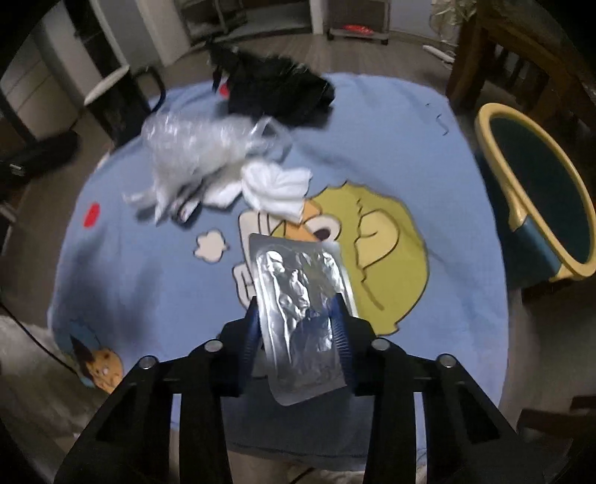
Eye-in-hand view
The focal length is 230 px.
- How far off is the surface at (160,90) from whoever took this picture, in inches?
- 9.0 in.
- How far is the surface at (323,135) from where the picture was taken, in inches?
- 8.1 in.
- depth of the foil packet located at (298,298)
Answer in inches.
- 4.5 in.
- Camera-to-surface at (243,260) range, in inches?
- 6.6 in.
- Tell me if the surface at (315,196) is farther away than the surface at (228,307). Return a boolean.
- True
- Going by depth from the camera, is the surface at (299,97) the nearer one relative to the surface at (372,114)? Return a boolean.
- True
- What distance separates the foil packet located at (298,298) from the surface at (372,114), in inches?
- 8.4 in.
